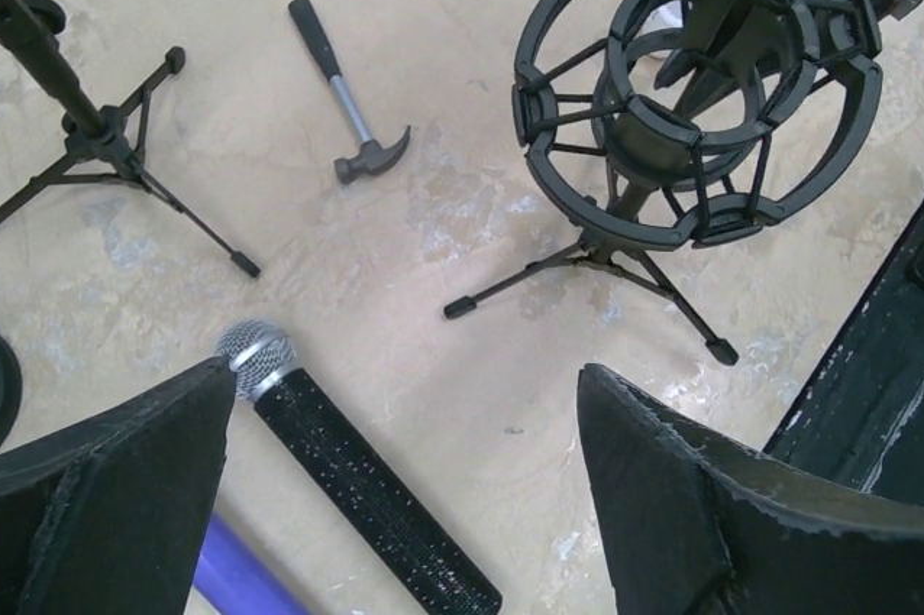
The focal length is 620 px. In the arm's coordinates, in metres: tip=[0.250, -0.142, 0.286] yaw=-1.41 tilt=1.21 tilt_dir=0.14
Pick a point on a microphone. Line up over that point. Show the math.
Microphone: at (441, 578)
Where the gripper would land: (394, 463)
Error right in the image: about 0.028 m
Error up in the image: about -0.064 m
Image right, in the arm's axes = (cos(yaw), sin(yaw)) = (cos(-1.41), sin(-1.41)) = (0.160, -0.987)
Image up, in the arm's axes = (-sin(yaw), cos(yaw)) = (0.987, 0.160)
Move = error right * image right + error up * image up = 0.028 * (0.160, -0.987) + (-0.064) * (0.987, 0.160) = (-0.059, -0.038) m
Target = tip + move = (0.250, -0.142) + (-0.059, -0.038) = (0.191, -0.180) m
Distance to move = sqrt((-0.059)^2 + (-0.038)^2) = 0.070 m
Lined up to begin with (within 0.02 m)? 0.070 >= 0.02, so no
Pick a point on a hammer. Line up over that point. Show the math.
Hammer: at (377, 158)
Where the gripper would land: (394, 463)
Error right in the image: about -0.019 m
Error up in the image: about 0.212 m
Image right, in the arm's axes = (cos(yaw), sin(yaw)) = (cos(-1.41), sin(-1.41)) = (0.160, -0.987)
Image up, in the arm's axes = (-sin(yaw), cos(yaw)) = (0.987, 0.160)
Move = error right * image right + error up * image up = -0.019 * (0.160, -0.987) + 0.212 * (0.987, 0.160) = (0.206, 0.053) m
Target = tip + move = (0.250, -0.142) + (0.206, 0.053) = (0.456, -0.089) m
Distance to move = sqrt(0.206^2 + 0.053^2) = 0.213 m
Lined up to begin with (within 0.02 m)? 0.213 >= 0.02, so no
